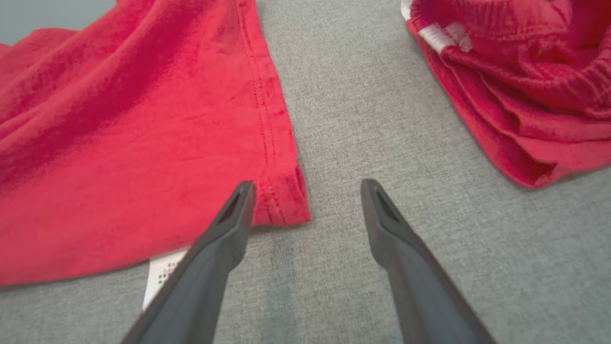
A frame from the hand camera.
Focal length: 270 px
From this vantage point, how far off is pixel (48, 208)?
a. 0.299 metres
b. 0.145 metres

b. 0.145 metres

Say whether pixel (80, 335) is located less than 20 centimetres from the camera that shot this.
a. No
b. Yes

b. Yes

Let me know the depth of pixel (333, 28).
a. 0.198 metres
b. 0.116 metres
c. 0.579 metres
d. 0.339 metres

a. 0.198 metres

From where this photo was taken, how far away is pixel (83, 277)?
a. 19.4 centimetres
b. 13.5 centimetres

b. 13.5 centimetres

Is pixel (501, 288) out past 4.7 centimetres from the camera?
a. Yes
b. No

a. Yes

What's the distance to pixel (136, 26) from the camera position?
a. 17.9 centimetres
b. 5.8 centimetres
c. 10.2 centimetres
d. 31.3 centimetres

a. 17.9 centimetres

